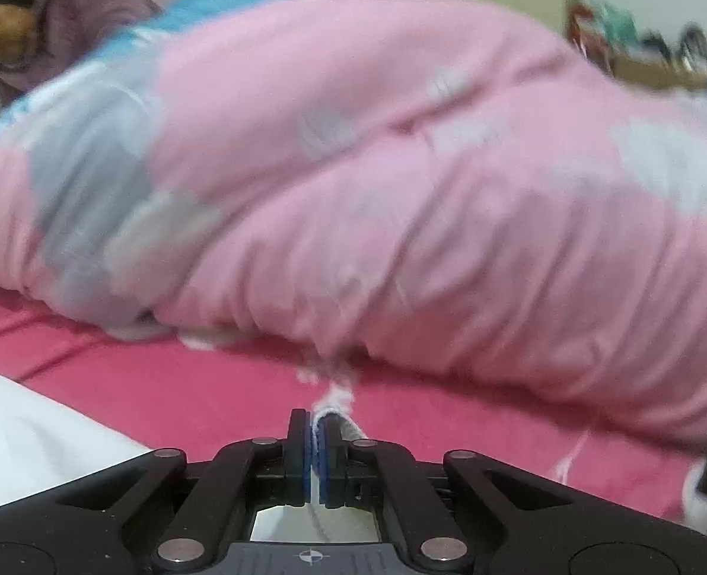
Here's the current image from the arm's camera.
nearer item, the spot at pixel (642, 348) vs the spot at pixel (104, 242):
the spot at pixel (642, 348)
nearer item, the spot at pixel (696, 399) vs the spot at pixel (133, 123):
the spot at pixel (696, 399)
nearer item, the spot at pixel (175, 418) vs the spot at pixel (470, 222):
the spot at pixel (470, 222)
distance camera to the spot at pixel (490, 216):
24 cm
